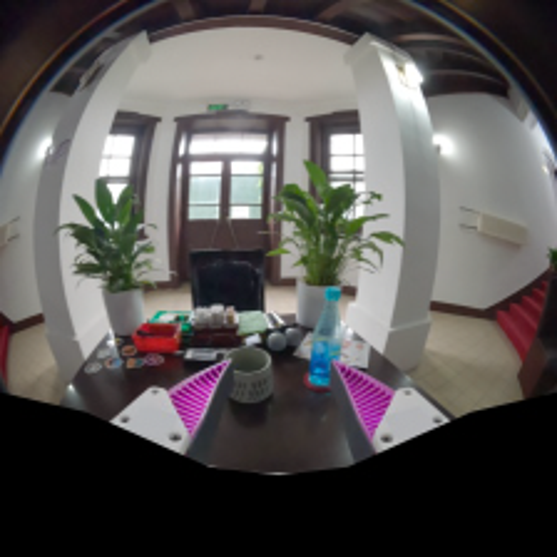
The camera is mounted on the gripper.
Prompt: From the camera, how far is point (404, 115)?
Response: roughly 91.6 centimetres

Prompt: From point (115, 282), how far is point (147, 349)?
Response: roughly 25.8 centimetres

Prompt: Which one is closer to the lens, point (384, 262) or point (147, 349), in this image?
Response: point (147, 349)

